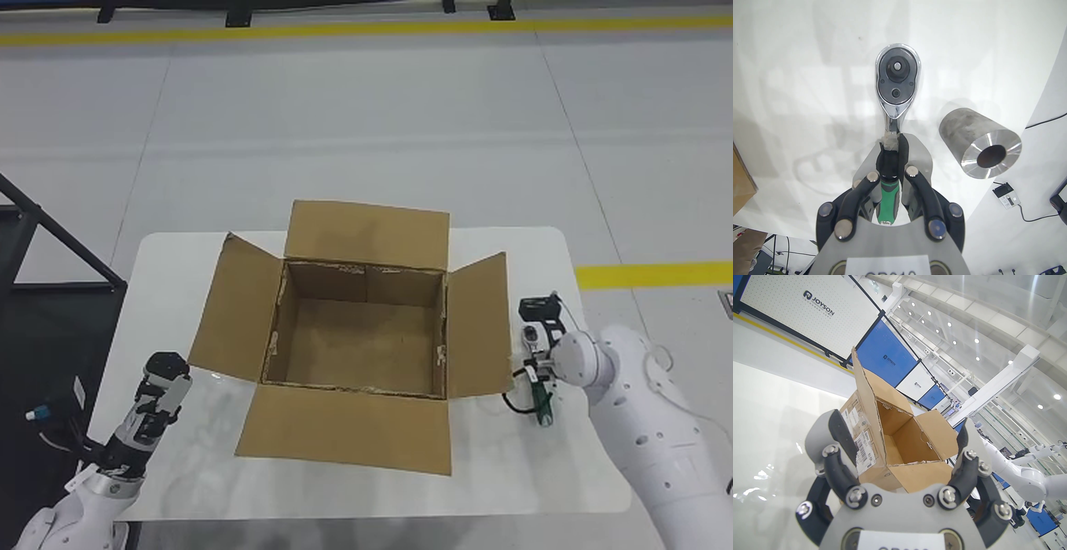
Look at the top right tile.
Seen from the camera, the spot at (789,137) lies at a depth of 13cm.
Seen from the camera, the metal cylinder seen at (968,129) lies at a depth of 9cm.
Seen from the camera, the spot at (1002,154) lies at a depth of 8cm.
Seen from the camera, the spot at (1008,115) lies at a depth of 12cm.
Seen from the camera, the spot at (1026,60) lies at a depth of 9cm.
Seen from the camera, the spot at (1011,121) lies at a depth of 12cm.
